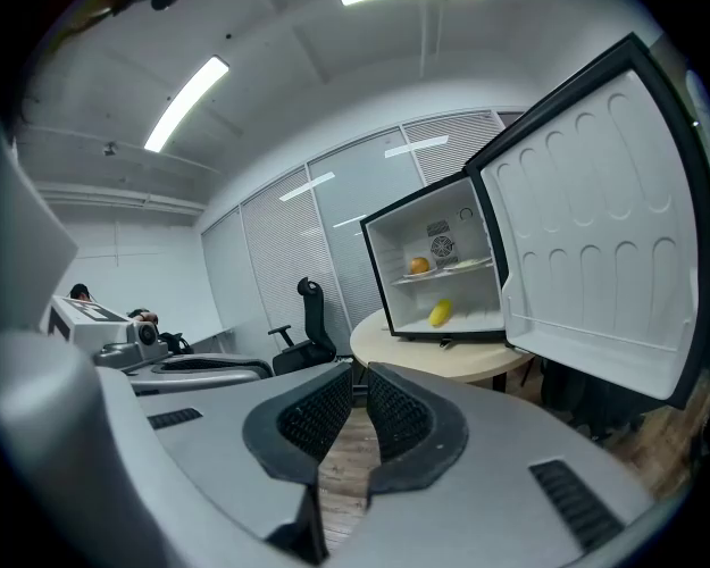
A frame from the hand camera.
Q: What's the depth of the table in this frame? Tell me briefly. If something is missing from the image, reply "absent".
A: 46.5 centimetres, roughly.
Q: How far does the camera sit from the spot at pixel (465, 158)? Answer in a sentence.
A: It's roughly 123.7 centimetres from the lens.
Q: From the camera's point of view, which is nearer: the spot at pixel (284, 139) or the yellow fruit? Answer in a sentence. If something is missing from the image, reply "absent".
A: The yellow fruit sits closer.
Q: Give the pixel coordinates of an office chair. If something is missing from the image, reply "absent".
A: (311, 324)
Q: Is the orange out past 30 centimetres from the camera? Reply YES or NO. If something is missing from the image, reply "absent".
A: YES
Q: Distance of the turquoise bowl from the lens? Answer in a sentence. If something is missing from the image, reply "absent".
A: absent
